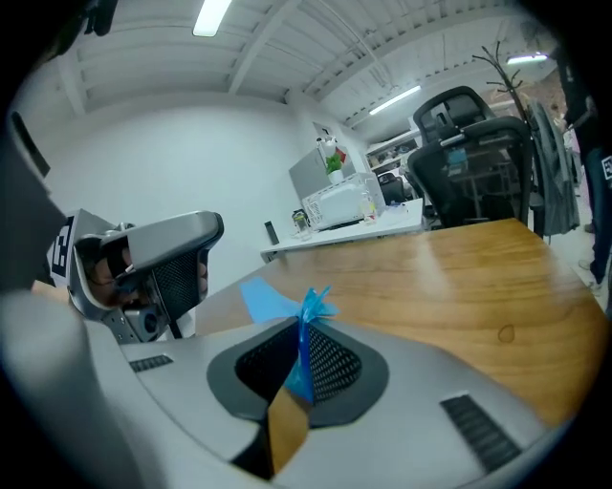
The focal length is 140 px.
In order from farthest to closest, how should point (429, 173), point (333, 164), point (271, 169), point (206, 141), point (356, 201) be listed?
point (271, 169)
point (206, 141)
point (333, 164)
point (356, 201)
point (429, 173)

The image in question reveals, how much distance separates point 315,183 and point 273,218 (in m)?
0.539

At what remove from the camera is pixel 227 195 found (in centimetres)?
112.2

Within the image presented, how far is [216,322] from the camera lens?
323 millimetres

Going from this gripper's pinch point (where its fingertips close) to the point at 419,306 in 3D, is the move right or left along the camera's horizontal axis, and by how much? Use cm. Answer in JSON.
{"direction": "right", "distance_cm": 16.7}

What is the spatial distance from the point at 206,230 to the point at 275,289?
1.136 feet

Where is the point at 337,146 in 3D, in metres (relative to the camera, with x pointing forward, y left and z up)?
(1.305, -0.328, 0.999)

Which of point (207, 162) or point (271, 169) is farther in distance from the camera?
point (271, 169)

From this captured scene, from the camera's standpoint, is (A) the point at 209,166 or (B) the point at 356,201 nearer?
(B) the point at 356,201

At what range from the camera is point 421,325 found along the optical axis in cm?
13.3

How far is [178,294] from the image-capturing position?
0.103 meters

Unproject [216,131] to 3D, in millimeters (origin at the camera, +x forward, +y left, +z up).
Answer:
(1056, 865, 1091)

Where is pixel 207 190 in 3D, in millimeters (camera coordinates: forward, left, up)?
(1012, 811, 433)

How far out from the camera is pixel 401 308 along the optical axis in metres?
0.175

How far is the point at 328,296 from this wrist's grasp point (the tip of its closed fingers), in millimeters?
194

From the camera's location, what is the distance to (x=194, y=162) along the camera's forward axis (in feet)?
3.092

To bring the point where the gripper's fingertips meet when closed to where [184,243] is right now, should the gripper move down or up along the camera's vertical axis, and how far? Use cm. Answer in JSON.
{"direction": "up", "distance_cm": 5.3}

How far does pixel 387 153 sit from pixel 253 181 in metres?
3.333

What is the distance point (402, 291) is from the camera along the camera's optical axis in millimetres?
204

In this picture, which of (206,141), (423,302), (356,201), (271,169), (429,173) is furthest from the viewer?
(271,169)

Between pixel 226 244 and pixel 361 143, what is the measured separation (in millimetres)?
4055

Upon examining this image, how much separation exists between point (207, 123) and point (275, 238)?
134.7 cm

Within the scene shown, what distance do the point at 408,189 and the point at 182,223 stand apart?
291.1cm

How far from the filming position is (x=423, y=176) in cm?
49.7

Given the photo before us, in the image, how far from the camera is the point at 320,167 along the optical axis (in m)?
1.258

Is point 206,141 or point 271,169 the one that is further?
point 271,169

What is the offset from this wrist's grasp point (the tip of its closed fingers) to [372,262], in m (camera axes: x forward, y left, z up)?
(0.237, -0.177, 0.004)
